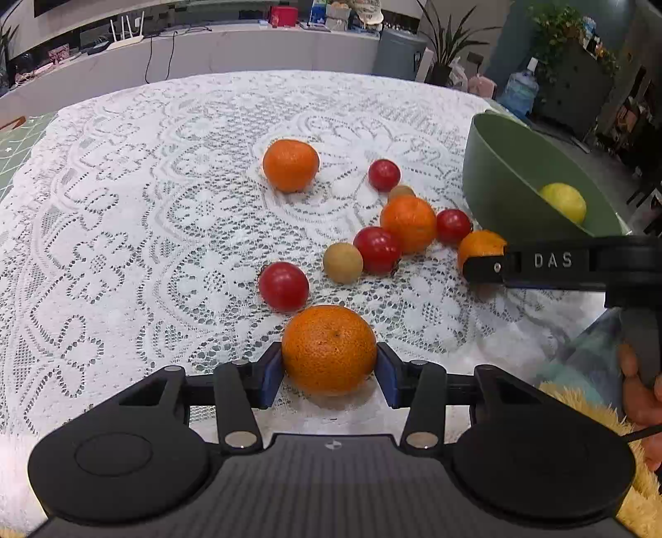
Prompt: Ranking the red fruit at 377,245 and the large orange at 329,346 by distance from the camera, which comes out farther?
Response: red fruit

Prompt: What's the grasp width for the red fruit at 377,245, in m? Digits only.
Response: 0.027

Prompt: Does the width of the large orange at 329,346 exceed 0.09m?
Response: No

